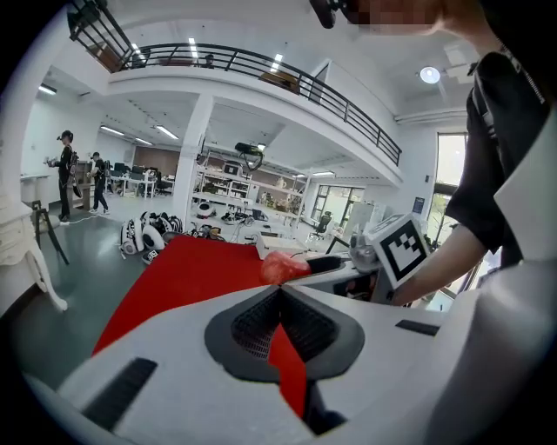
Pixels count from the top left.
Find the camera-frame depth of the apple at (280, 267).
Estimated at 0.6ft.

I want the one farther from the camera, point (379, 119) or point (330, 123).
Point (379, 119), it's more distant.

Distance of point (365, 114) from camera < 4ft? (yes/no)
No.

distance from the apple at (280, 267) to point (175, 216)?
About 7.4ft, straight-line.

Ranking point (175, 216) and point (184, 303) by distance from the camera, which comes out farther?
The more distant is point (175, 216).

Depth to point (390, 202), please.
Maybe 11.6ft.

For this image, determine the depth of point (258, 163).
I'd say 6.5ft.

